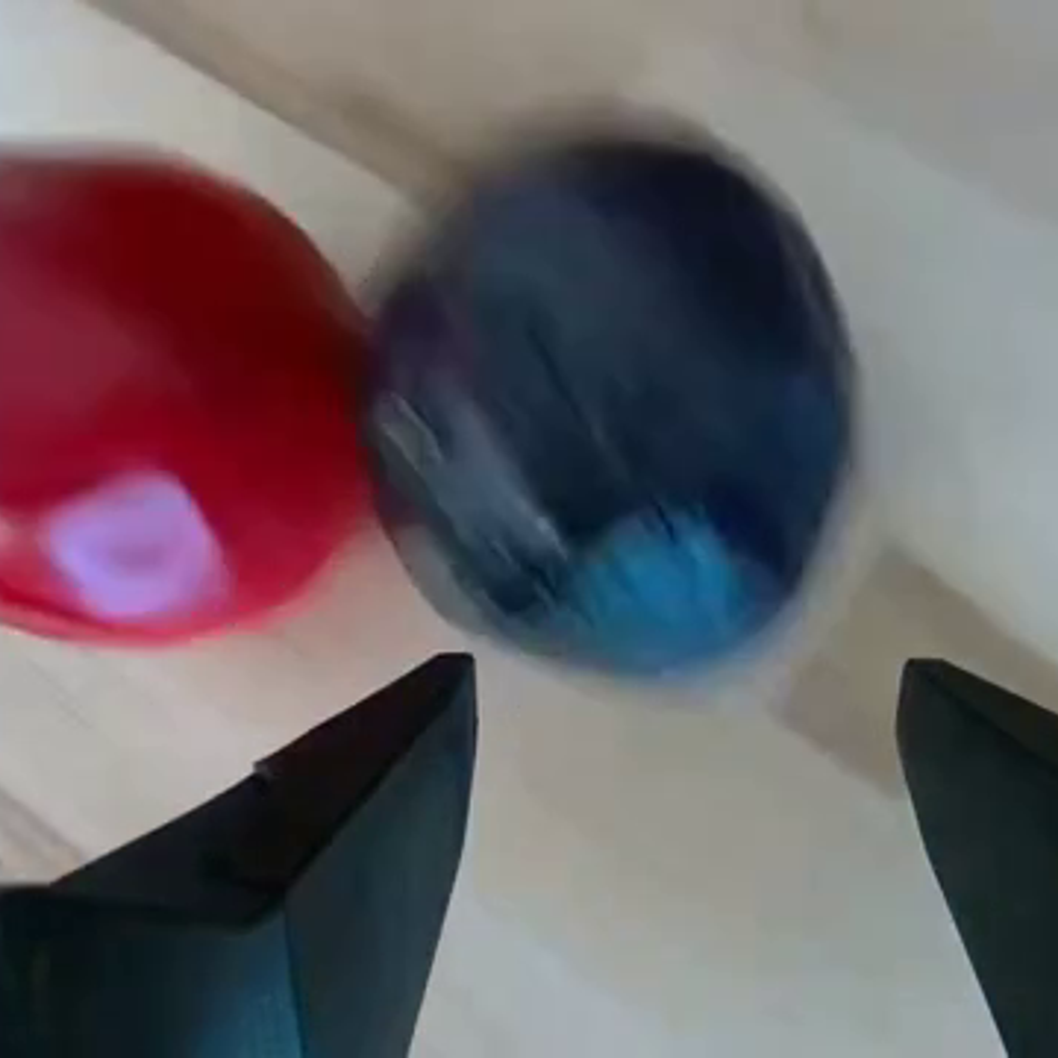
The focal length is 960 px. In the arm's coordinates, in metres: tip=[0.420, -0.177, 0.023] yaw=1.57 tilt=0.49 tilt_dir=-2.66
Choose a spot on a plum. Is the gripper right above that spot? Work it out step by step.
Plum: pixel (615, 398)
Spot straight below the gripper: (743, 682)
Offset right in the image ~ -0.006 m
Offset up in the image ~ 0.032 m
Image right, in the arm's axes = (cos(yaw), sin(yaw)) = (cos(1.57), sin(1.57)) = (0.001, 1.000)
Image up, in the arm's axes = (-sin(yaw), cos(yaw)) = (-1.000, 0.001)
Move = offset right * image right + offset up * image up = -0.006 * (0.001, 1.000) + 0.032 * (-1.000, 0.001) = (-0.032, -0.006) m
New position = tip + move = (0.420, -0.177) + (-0.032, -0.006) = (0.388, -0.183) m
Distance to move = sqrt((-0.032)**2 + (-0.006)**2) = 0.033 m
Lined up (within 0.02 m)? 0.033 >= 0.02, so no
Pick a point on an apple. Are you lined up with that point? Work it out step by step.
Apple: pixel (72, 398)
Spot straight below the gripper: (743, 682)
Offset right in the image ~ -0.064 m
Offset up in the image ~ 0.033 m
Image right, in the arm's axes = (cos(yaw), sin(yaw)) = (cos(1.57), sin(1.57)) = (0.001, 1.000)
Image up, in the arm's axes = (-sin(yaw), cos(yaw)) = (-1.000, 0.001)
Move = offset right * image right + offset up * image up = -0.064 * (0.001, 1.000) + 0.033 * (-1.000, 0.001) = (-0.033, -0.064) m
New position = tip + move = (0.420, -0.177) + (-0.033, -0.064) = (0.387, -0.241) m
Distance to move = sqrt((-0.033)**2 + (-0.064)**2) = 0.072 m
Lined up (within 0.02 m)? 0.072 >= 0.02, so no
